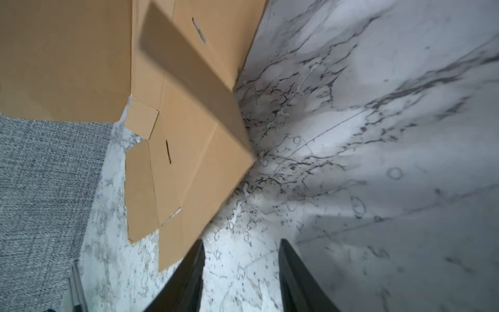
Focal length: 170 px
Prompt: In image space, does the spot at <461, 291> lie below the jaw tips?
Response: Yes

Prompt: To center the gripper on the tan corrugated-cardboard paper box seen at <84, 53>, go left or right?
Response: Left

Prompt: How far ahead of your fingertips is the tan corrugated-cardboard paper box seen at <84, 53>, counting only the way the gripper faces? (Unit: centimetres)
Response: 16.3 cm

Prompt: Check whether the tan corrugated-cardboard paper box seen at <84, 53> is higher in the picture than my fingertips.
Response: Yes

